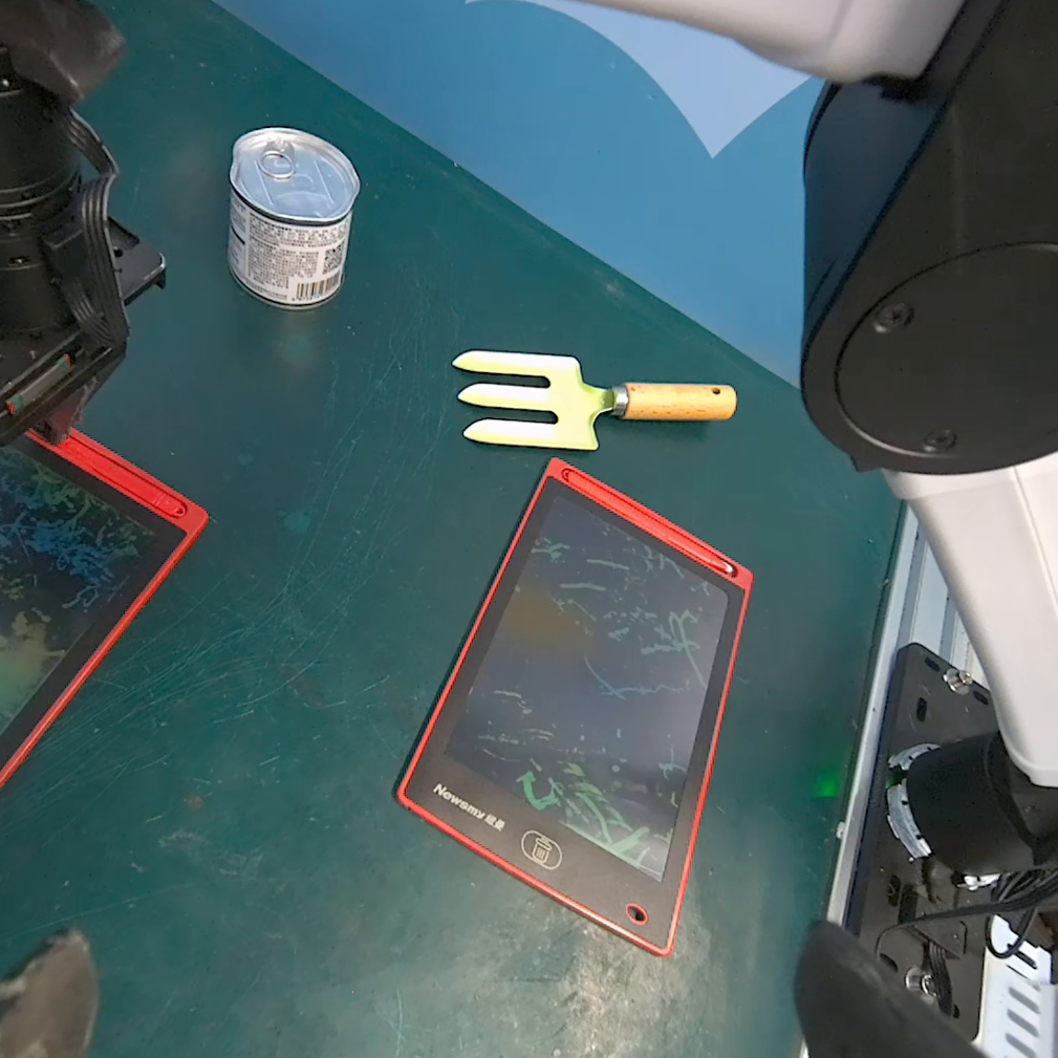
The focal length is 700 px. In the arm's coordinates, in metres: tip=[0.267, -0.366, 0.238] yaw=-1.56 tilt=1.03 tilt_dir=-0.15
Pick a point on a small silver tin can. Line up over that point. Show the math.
Small silver tin can: pixel (295, 216)
Spot straight below the gripper: (299, 977)
Error right in the picture ≈ -0.042 m
Error up in the picture ≈ 0.337 m
Picture right, in the arm's axes = (cos(yaw), sin(yaw)) = (cos(-1.56), sin(-1.56)) = (0.011, -1.000)
Picture up, in the arm's axes = (-sin(yaw), cos(yaw)) = (1.000, 0.011)
Move = error right · picture right + error up · picture up = -0.042 · (0.011, -1.000) + 0.337 · (1.000, 0.011) = (0.337, 0.046) m
Goal = tip + move = (0.267, -0.366) + (0.337, 0.046) = (0.604, -0.320) m
Length of the move = √(0.337² + 0.046²) = 0.340 m
Already lined up (within 0.02 m)? 0.340 ≥ 0.02, so no
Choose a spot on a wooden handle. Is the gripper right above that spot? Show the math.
Wooden handle: pixel (681, 404)
Spot straight below the gripper: (299, 977)
Error right in the picture ≈ 0.217 m
Error up in the picture ≈ 0.305 m
Picture right, in the arm's axes = (cos(yaw), sin(yaw)) = (cos(-1.56), sin(-1.56)) = (0.011, -1.000)
Picture up, in the arm's axes = (-sin(yaw), cos(yaw)) = (1.000, 0.011)
Move = error right · picture right + error up · picture up = 0.217 · (0.011, -1.000) + 0.305 · (1.000, 0.011) = (0.307, -0.214) m
Goal = tip + move = (0.267, -0.366) + (0.307, -0.214) = (0.574, -0.580) m
Length of the move = √(0.307² + (-0.214)²) = 0.374 m
Lined up (within 0.02 m)? 0.374 ≥ 0.02, so no
